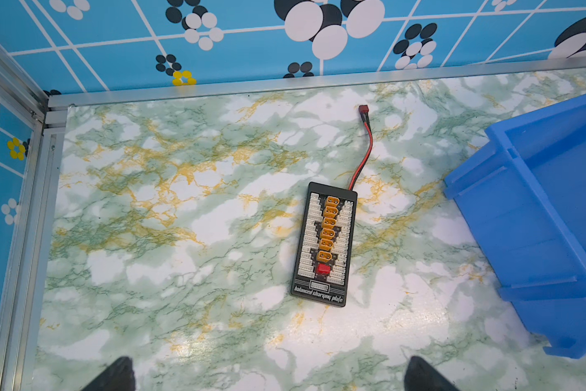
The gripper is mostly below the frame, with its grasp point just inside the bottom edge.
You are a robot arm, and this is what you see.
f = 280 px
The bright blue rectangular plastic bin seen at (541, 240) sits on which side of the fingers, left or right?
right

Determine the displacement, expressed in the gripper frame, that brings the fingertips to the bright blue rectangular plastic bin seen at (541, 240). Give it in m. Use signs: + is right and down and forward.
0.295, 0.067, 0.187

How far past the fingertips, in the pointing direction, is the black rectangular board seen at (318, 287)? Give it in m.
0.201

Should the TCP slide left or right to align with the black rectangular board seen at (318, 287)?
right

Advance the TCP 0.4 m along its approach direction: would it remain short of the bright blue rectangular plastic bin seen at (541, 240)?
no

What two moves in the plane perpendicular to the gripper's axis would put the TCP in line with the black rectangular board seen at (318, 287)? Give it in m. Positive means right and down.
0.068, 0.135

